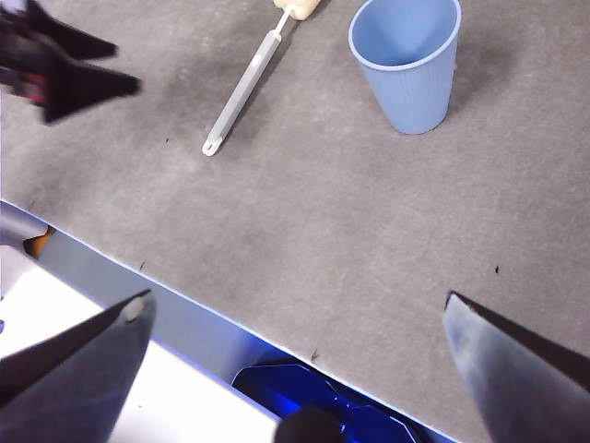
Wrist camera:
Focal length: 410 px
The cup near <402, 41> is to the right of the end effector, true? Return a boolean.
true
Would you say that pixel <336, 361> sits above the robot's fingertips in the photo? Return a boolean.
false
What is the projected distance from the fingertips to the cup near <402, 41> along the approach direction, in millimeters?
277
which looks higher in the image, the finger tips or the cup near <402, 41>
the cup near <402, 41>
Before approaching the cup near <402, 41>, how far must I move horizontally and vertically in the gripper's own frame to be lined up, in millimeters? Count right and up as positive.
87, 86
